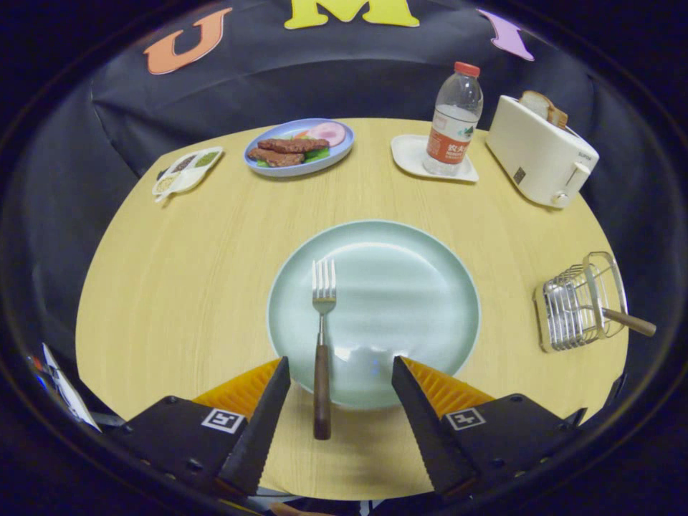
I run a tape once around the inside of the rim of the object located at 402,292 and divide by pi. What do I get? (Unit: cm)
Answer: 19.5
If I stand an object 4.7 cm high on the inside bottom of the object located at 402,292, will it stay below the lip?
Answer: no
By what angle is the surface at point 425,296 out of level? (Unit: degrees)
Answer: 4
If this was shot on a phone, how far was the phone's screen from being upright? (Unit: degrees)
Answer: 62
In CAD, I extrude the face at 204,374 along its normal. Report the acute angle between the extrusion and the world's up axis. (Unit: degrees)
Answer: 0
